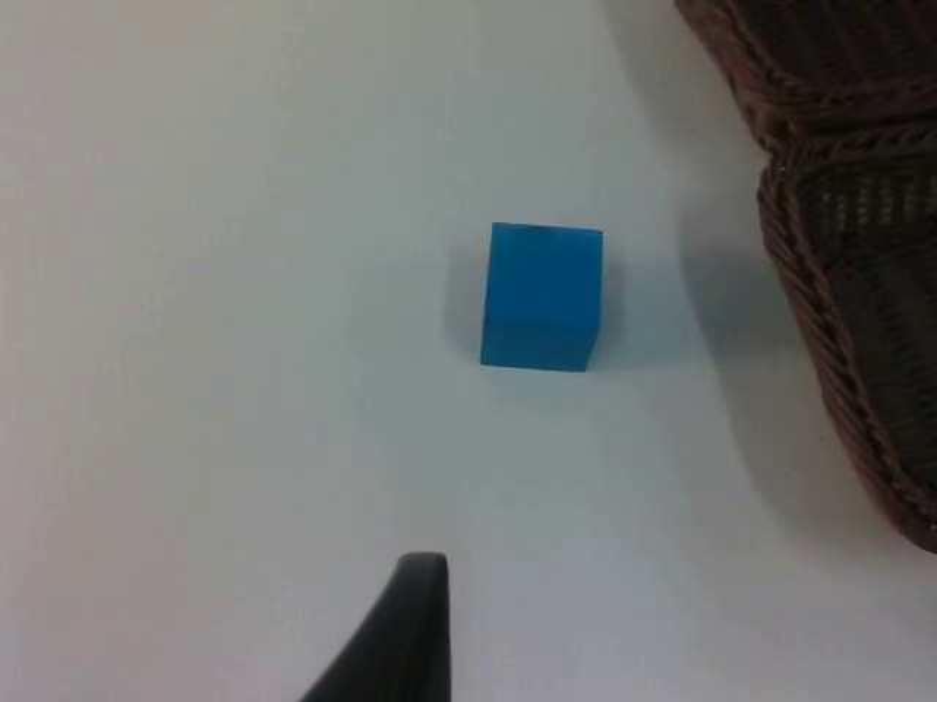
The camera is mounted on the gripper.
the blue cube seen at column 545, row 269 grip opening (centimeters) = 4.9
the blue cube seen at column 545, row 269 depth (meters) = 0.386
